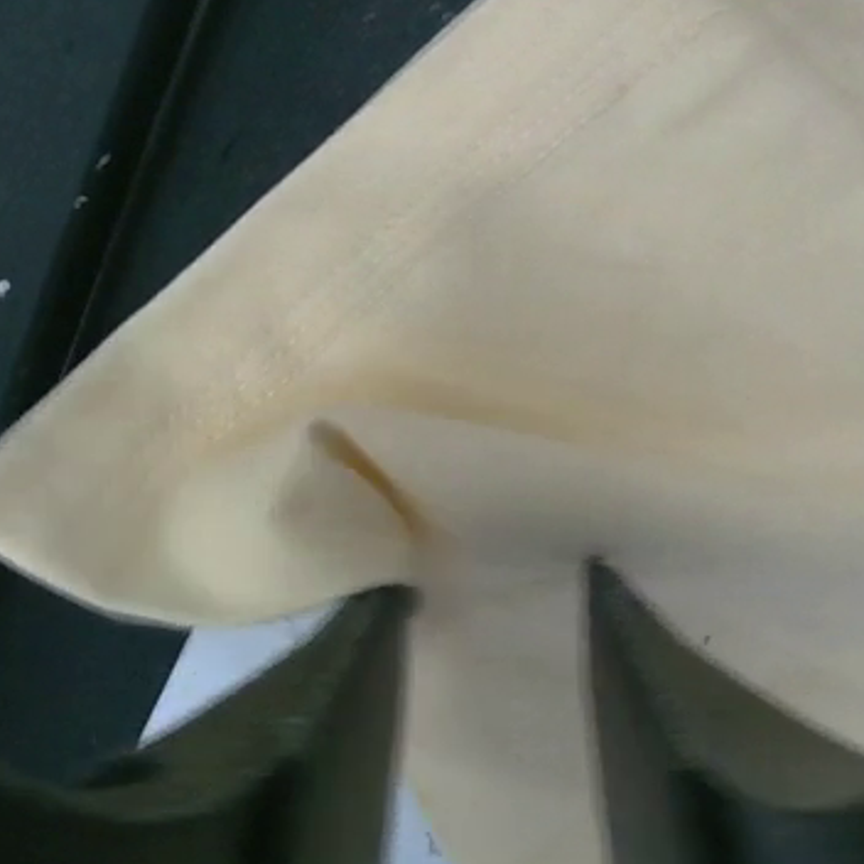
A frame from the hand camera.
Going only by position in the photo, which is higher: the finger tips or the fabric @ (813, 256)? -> The fabric @ (813, 256) is higher in the photo.
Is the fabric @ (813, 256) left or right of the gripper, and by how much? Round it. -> Maybe 5 cm to the right.
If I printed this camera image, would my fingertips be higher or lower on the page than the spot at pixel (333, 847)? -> In the camera image, the fingertips appear higher than the spot at pixel (333, 847).
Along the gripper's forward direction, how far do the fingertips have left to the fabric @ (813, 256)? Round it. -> Something like 4 cm.
